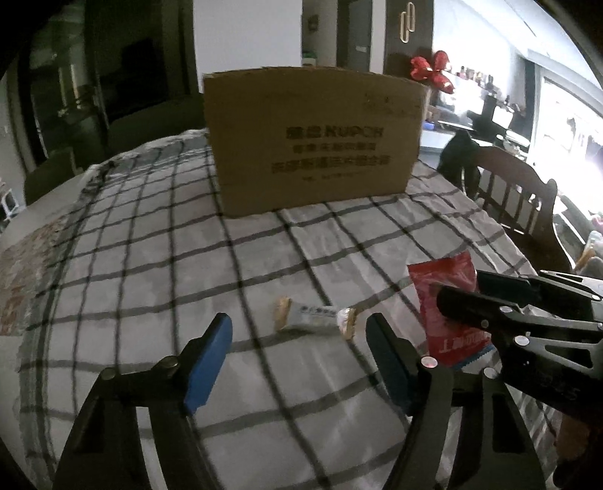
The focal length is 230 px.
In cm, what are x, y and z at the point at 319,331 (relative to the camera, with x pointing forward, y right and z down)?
(15.4, 1.5, 5.2)

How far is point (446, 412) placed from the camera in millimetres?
45

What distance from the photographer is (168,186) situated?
308 mm

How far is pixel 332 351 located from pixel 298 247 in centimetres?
10.2

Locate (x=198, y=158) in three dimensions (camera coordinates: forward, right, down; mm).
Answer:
(377, -187, -183)

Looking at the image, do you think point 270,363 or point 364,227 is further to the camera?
point 364,227

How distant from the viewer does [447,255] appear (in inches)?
8.09

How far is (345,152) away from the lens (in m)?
0.215

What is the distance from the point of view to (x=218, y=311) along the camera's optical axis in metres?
0.166

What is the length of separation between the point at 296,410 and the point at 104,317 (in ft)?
0.610

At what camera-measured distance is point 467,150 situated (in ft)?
1.159

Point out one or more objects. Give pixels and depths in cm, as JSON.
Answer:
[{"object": "big cardboard box", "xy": [313, 143], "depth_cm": 20.0}, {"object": "small white snack bar", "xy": [315, 319], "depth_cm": 15.3}]

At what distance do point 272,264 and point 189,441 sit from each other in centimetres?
16.3

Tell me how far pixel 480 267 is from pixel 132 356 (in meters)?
0.330

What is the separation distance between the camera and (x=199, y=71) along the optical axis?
88.4 cm

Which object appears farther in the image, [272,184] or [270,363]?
[272,184]

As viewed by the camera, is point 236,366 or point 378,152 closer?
point 236,366

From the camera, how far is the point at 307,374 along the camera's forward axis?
13.5cm
